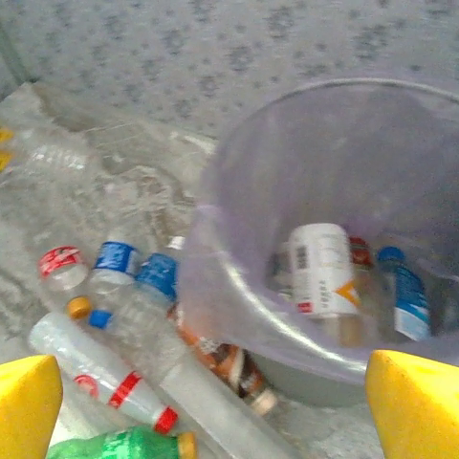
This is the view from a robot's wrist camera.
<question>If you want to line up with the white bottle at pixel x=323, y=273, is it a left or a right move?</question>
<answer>right</answer>
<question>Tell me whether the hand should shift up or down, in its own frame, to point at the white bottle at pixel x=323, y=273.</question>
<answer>down</answer>
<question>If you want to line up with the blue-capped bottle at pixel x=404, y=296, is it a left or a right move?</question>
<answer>right</answer>
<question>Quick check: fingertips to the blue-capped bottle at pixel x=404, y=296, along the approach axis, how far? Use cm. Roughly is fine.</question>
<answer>24</answer>
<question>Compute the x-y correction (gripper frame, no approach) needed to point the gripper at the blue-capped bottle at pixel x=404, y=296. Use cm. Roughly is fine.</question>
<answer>right 20, down 15</answer>
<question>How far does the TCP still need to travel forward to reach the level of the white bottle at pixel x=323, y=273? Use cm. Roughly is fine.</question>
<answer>27</answer>
